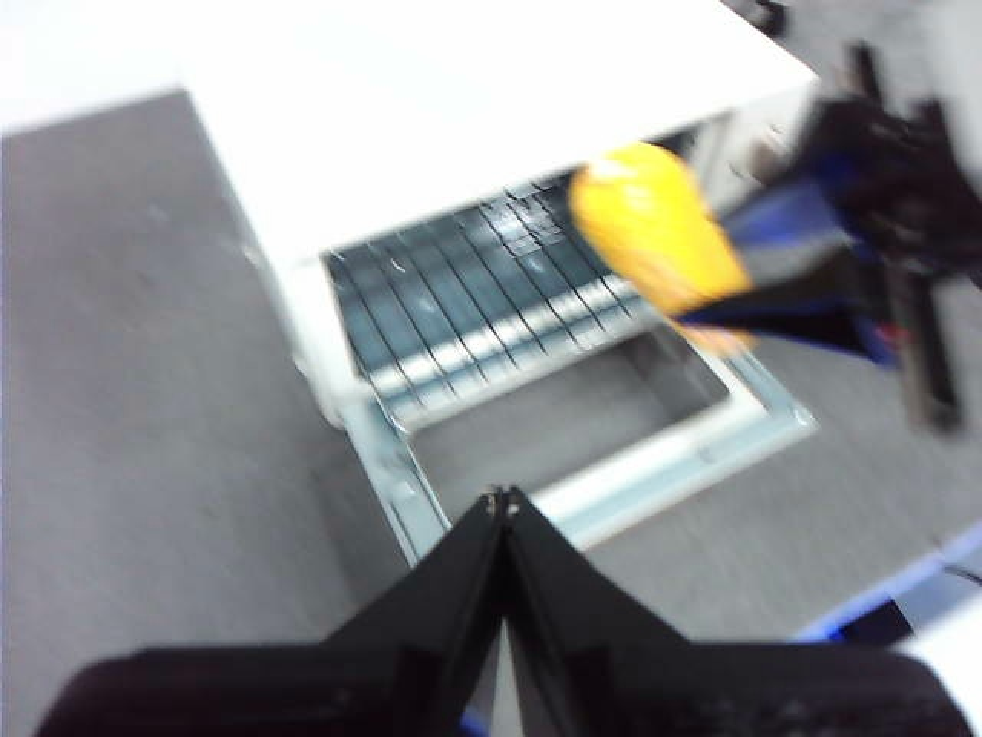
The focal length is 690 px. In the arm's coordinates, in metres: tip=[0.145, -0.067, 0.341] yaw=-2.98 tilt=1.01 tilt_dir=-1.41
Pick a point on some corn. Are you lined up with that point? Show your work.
Corn: at (660, 237)
Going straight down, the gripper lands: below the picture
Offset right in the picture ≈ 0.082 m
Offset up in the picture ≈ 0.222 m
Picture right, in the arm's axes = (cos(yaw), sin(yaw)) = (cos(-2.98), sin(-2.98)) = (-0.987, -0.161)
Picture up, in the arm's axes = (-sin(yaw), cos(yaw)) = (0.161, -0.987)
Move = offset right × picture right + offset up × picture up = 0.082 × (-0.987, -0.161) + 0.222 × (0.161, -0.987) = (-0.045, -0.232) m
New position = tip + move = (0.145, -0.067) + (-0.045, -0.232) = (0.100, -0.299) m
Distance to move = √((-0.045)² + (-0.232)²) = 0.236 m
Lined up (within 0.02 m)? 0.236 ≥ 0.02, so no
